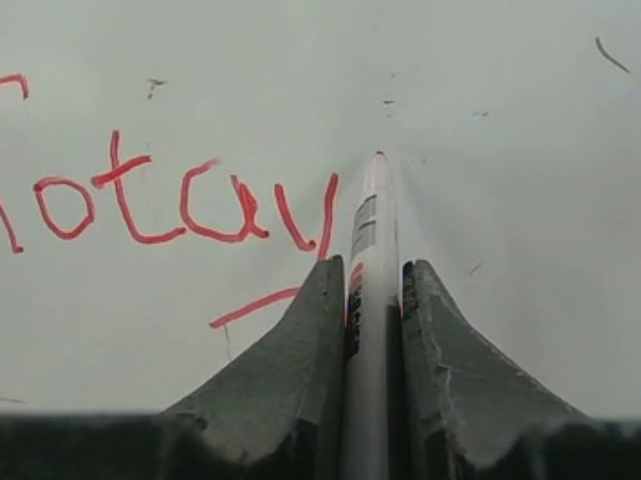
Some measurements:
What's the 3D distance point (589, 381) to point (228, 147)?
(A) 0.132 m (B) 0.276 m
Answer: (A) 0.132 m
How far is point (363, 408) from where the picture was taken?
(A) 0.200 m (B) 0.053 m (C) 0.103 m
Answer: (C) 0.103 m
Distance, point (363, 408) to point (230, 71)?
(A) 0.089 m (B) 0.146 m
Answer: (B) 0.146 m
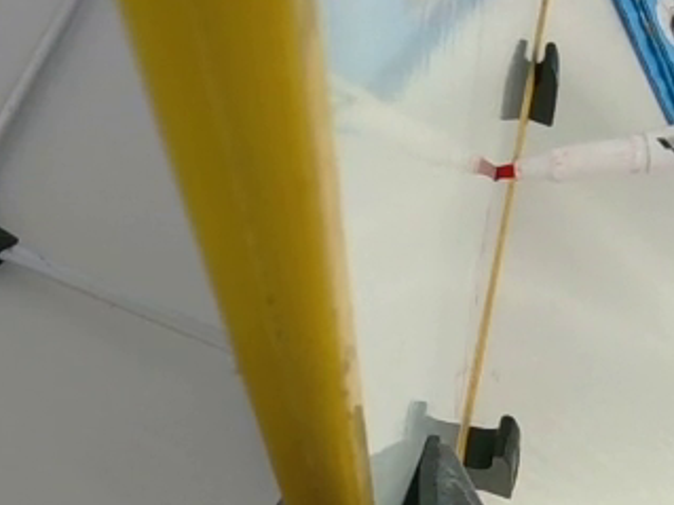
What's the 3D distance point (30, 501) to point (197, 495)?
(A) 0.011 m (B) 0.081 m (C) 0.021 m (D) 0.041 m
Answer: (D) 0.041 m
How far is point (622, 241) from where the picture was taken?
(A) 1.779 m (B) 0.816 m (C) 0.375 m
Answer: (C) 0.375 m
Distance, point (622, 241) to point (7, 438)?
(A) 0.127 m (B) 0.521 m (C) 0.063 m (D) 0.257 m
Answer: (D) 0.257 m
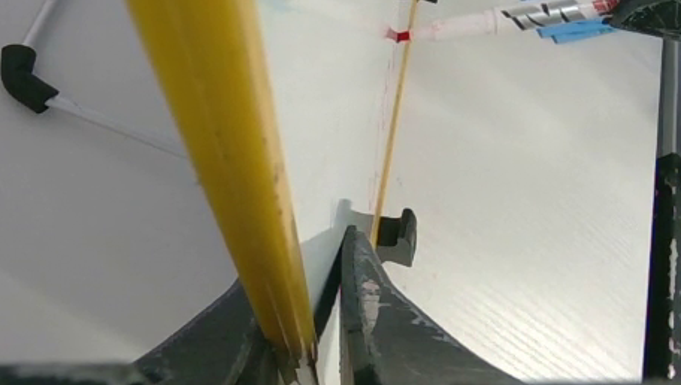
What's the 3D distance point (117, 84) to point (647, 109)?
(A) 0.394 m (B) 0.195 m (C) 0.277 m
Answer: (A) 0.394 m
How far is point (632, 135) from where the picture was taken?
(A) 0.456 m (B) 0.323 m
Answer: (A) 0.456 m
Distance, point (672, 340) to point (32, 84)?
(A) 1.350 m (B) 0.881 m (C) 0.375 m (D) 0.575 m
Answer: (C) 0.375 m
